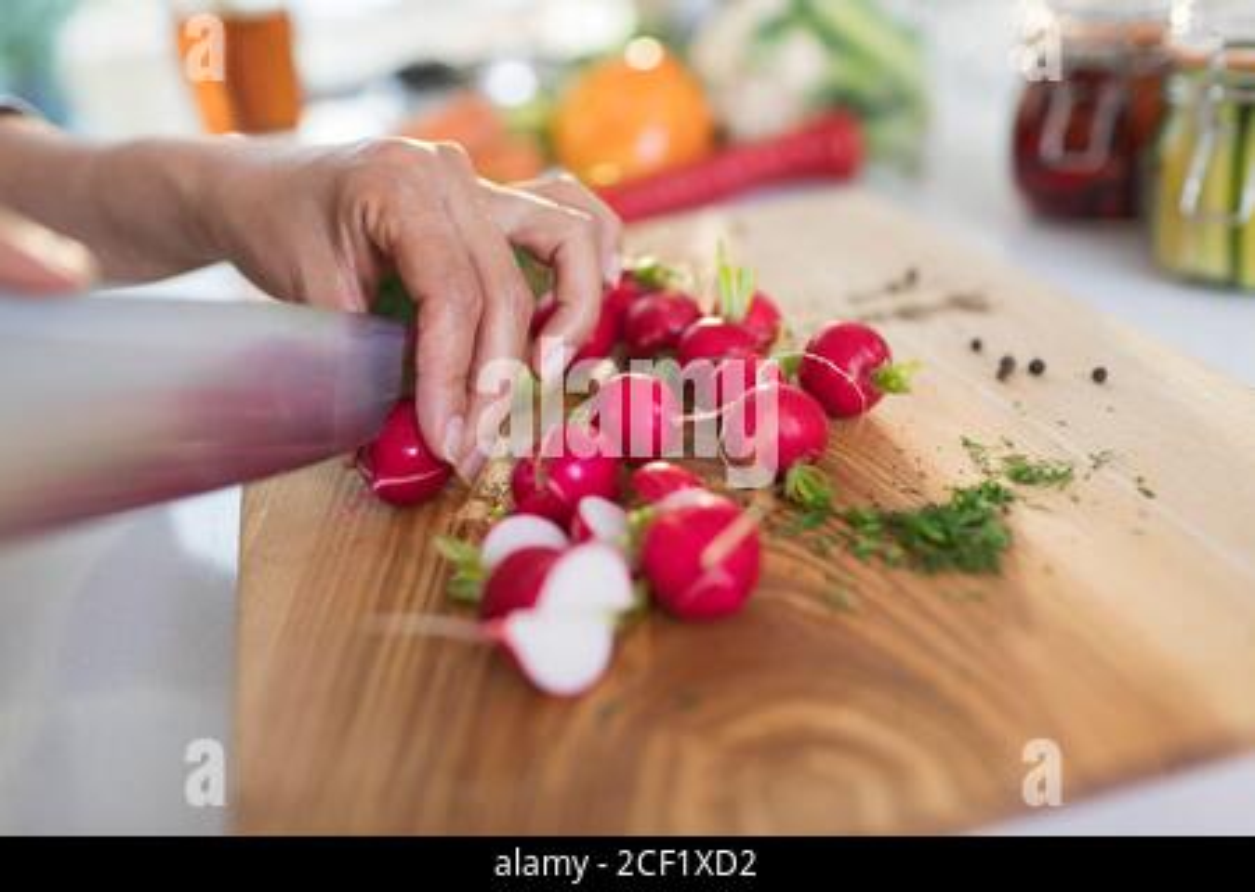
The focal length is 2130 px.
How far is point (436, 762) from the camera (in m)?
0.602
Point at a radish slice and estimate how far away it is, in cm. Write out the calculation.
Position in the image: (559, 650)
Edge pixels: (500, 636), (609, 659)
Size in pixels = √((609 − 500)² + (659 − 636)²) = 111 px
Real size ≈ 3.2 cm
Depth = focal length × real size ÷ size in pixels = 2130 × 3.2 ÷ 111 = 61.4 cm
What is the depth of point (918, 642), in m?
0.632
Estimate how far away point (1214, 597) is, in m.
0.644
